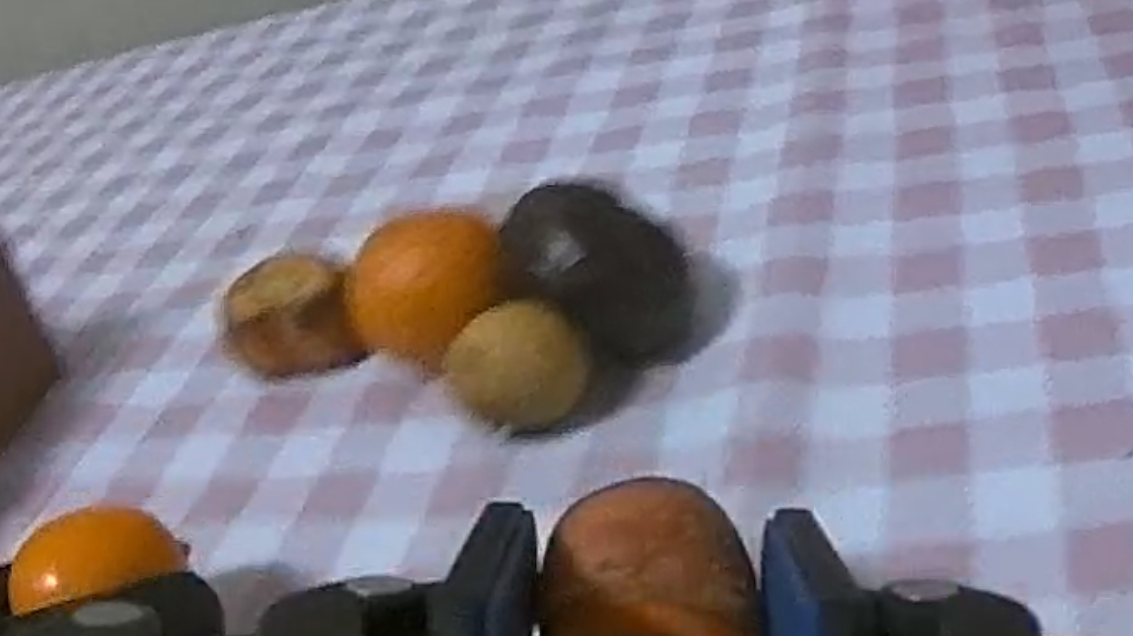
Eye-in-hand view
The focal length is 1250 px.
1. If I drag the small brown fruit at (284, 309) straight toward the brownish-orange wrinkled fruit at (647, 581), which way does it move in the image, right or left?
right
2. Suppose a leash fixed at the camera lets a toy go as far as the small brown fruit at (284, 309) at most. Could the toy get to the brownish-orange wrinkled fruit at (647, 581)?
yes
3. If a tape measure were stretched from the small brown fruit at (284, 309) to the brownish-orange wrinkled fruit at (647, 581), which way would it unroll in the image, left or right?
right
